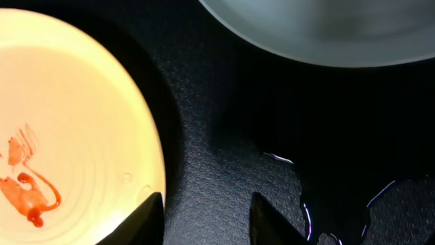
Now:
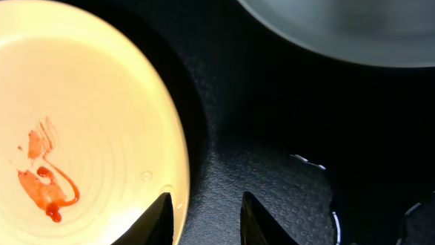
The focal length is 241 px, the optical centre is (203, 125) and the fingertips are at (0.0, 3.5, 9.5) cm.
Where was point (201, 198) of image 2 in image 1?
[180, 197]
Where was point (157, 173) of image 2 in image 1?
[136, 175]
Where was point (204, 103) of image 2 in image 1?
[179, 104]
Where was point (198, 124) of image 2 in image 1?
[174, 126]
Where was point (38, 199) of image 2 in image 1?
[20, 205]
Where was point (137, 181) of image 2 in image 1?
[117, 183]
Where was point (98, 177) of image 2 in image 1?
[79, 181]
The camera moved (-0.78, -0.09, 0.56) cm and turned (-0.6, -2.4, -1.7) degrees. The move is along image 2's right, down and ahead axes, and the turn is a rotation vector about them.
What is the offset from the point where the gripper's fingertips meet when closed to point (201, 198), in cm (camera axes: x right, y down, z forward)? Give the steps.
In image 1: (180, 197)
Lens distortion: small
With the camera's turn undone = (180, 197) rotated by (0.6, 2.4, 1.7) degrees = (188, 193)
Parallax in x = 188 - 201 = -13 px
Pixels from centre = 188 - 203 = -15 px
Depth = (focal length * move right - pixels from centre * move ahead) / parallax = (241 * (-0.78) - (-15) * 0.56) / (-13) = (-187.98 - (-8.4)) / (-13) = -179.58 / (-13) = 13.8 cm
Right of the camera = (x - centre x) * depth / focal length = (201 - 203) * 13.8 / 241 = -0.1 cm
Down from the camera = (y - centre y) * depth / focal length = (198 - 125) * 13.8 / 241 = 4.2 cm
Offset = (right, down, depth) - fingertips = (-0.1, 4.2, 13.8) - (0.0, 3.5, 9.5) = (-0.1, 0.7, 4.3) cm
Would the fingertips close on that exact spot? no
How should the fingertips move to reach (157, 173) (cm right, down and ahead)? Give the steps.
In image 1: (136, 175)
Lens distortion: small
With the camera's turn undone = (136, 175) rotated by (0.6, 2.4, 1.7) degrees = (145, 170)
Parallax in x = 145 - 157 = -12 px
Pixels from centre = 145 - 203 = -58 px
Depth = (focal length * move right - pixels from centre * move ahead) / parallax = (241 * (-0.78) - (-58) * 0.56) / (-12) = (-187.98 - (-32.48)) / (-12) = -155.5 / (-12) = 13.0 cm
Right of the camera = (x - centre x) * depth / focal length = (157 - 203) * 13.0 / 241 = -2.5 cm
Down from the camera = (y - centre y) * depth / focal length = (173 - 125) * 13.0 / 241 = 2.6 cm
Offset = (right, down, depth) - fingertips = (-2.5, 2.6, 13.0) - (0.0, 3.5, 9.5) = (-2.5, -0.9, 3.5) cm
Would the fingertips close on that exact spot? no
